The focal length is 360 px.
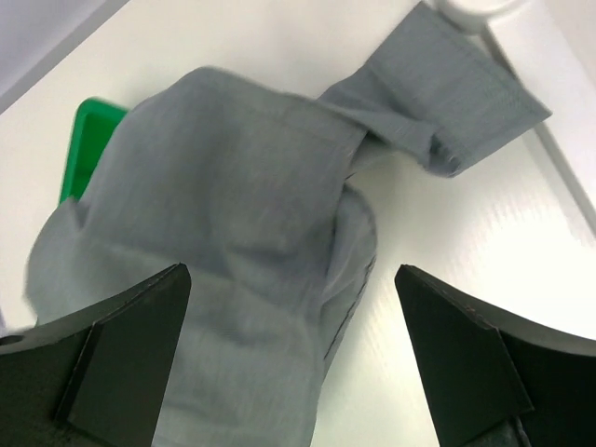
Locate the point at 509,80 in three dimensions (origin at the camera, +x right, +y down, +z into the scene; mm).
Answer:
(120, -83, 205)

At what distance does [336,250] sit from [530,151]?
14.8 centimetres

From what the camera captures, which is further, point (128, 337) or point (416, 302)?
point (416, 302)

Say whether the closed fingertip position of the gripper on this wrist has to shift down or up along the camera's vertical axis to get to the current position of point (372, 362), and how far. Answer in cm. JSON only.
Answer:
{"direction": "down", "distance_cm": 8.6}

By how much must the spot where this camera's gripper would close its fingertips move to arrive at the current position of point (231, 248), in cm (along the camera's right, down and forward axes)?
(-3.3, -0.8, 3.9)

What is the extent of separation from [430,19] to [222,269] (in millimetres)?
202

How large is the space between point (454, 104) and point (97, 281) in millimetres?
218

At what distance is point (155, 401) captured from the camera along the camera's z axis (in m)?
0.113

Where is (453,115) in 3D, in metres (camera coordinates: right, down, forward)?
(0.090, -0.066, 0.212)

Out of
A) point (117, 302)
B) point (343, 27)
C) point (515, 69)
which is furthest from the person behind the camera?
point (343, 27)

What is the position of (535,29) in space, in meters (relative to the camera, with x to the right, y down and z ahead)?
(0.133, -0.112, 0.203)

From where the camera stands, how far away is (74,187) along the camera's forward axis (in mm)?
302

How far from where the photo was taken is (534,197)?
22.9cm

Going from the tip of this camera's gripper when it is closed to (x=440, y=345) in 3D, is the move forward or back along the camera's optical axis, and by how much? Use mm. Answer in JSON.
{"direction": "back", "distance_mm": 41}

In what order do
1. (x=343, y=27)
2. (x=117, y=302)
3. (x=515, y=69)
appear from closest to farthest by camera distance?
(x=117, y=302) → (x=515, y=69) → (x=343, y=27)

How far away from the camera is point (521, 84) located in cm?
20.9

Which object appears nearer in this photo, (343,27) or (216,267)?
(216,267)

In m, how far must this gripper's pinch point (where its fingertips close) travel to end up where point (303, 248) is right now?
0.042

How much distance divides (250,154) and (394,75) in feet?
0.364

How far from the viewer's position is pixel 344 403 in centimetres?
29.2

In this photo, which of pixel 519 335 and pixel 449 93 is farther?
pixel 449 93

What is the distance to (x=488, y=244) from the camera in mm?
241

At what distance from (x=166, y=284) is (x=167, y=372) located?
1.20 inches

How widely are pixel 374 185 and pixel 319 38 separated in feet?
0.389

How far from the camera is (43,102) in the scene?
1.299ft

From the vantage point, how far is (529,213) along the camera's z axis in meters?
0.230

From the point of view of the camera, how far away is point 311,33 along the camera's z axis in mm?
273
